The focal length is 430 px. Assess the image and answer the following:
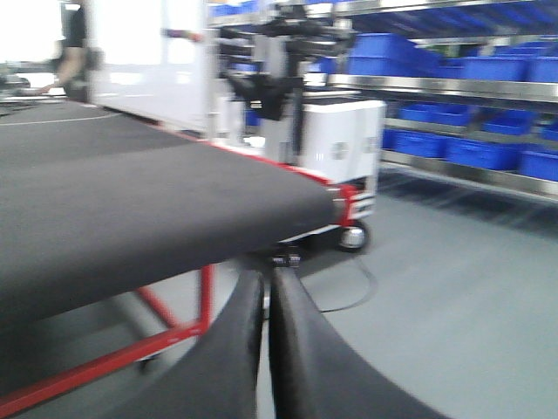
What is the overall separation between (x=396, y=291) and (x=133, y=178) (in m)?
1.511

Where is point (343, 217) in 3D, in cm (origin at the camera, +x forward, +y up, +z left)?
(94.9, -6.1, -15.7)

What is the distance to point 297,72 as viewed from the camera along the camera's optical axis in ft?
6.146

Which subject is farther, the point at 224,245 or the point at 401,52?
the point at 401,52

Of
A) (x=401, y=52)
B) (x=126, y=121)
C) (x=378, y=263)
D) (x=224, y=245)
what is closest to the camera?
(x=224, y=245)

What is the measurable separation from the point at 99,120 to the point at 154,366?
0.961 meters

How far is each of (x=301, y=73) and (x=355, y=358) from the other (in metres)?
1.899

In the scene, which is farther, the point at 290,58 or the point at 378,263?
the point at 378,263

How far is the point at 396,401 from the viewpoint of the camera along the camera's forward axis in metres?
0.062

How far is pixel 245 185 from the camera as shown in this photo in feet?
3.042

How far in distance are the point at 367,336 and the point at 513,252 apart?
1287 millimetres

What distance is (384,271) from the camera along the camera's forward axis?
7.421 ft

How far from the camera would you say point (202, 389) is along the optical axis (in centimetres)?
6.4

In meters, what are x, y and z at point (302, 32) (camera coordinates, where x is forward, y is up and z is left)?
(1.689, 0.614, -0.122)

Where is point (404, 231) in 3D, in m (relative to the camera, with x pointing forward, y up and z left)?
(2.794, -0.269, -0.860)

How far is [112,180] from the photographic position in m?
0.940

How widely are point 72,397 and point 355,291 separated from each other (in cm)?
124.6

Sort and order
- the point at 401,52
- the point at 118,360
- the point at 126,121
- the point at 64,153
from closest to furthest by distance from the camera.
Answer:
the point at 64,153 < the point at 118,360 < the point at 126,121 < the point at 401,52

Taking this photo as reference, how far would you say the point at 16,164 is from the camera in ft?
3.424

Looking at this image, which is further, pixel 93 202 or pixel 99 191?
pixel 99 191

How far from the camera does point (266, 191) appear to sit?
0.893 m

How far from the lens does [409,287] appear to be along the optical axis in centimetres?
210.9

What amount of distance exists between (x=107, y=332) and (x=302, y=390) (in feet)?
6.077
